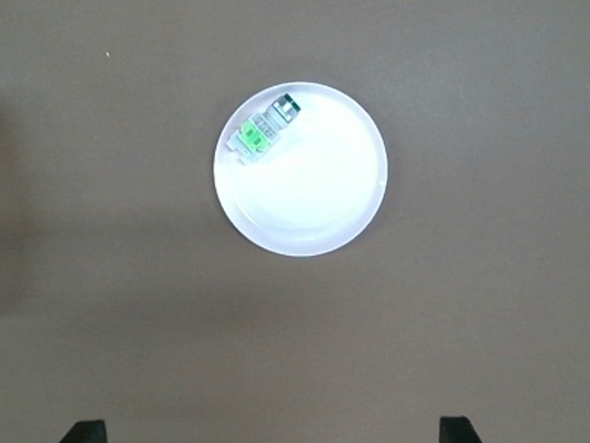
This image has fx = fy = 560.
**Estimate depth: the point at column 2, row 385. (in cm)**
65.7 cm

**what is distance of the point at column 191, row 272 to the camera
(in cm)**
63.2 cm

**How far does the point at column 12, row 221 lie from the point of view of this shot? (in cm)**
63.1 cm

**I want to know how far the point at column 12, row 221 is from the point at column 364, row 76. (in cm)**
41.9 cm

**I want to know how far the point at column 276, row 172 is from the point at column 359, row 151. (in cm)**
9.2 cm

**Depth of the point at column 276, row 172 from the viewer? (in cm)**
61.3 cm

